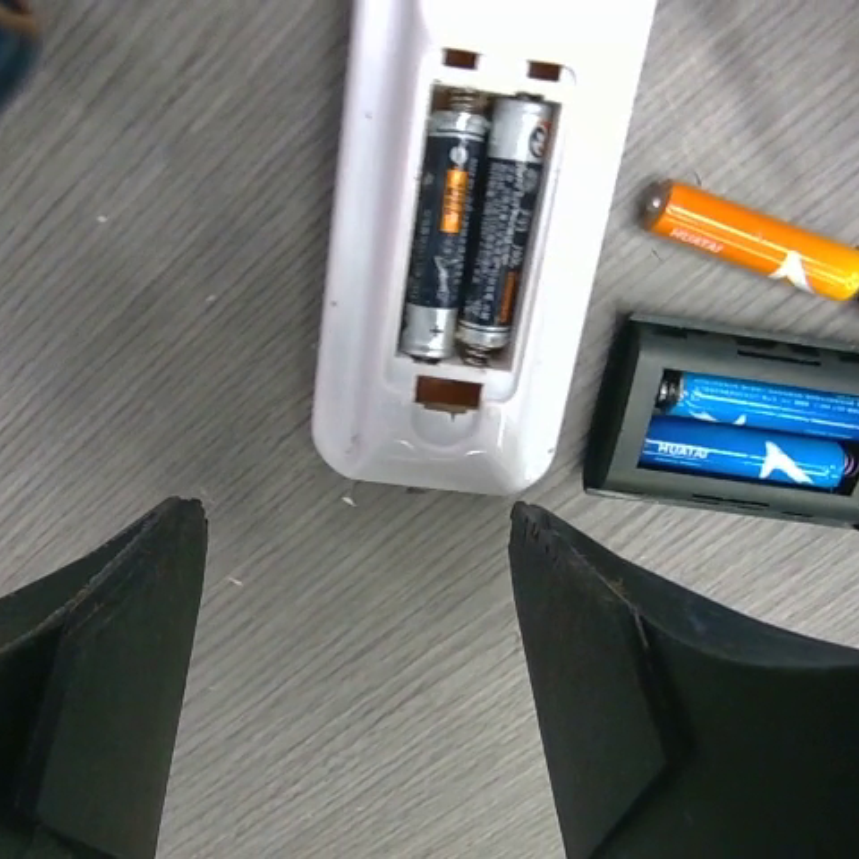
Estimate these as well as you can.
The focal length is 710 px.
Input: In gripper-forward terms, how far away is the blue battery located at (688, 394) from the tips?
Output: approx. 13 mm
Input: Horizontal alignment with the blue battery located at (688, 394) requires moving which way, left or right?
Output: right
